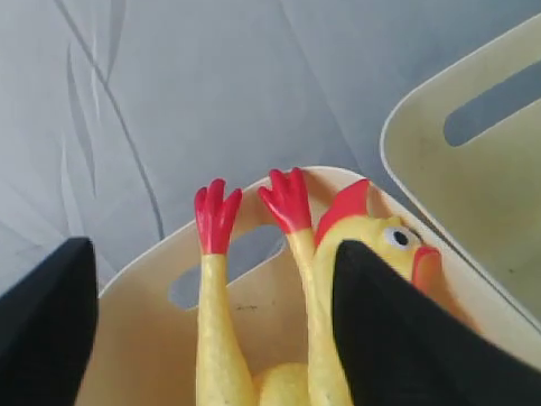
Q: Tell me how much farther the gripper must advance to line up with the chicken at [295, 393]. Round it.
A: Around 0.10 m forward.
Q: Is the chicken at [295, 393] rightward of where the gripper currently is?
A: yes
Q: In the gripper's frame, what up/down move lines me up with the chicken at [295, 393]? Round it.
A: Move the gripper 0.14 m down.
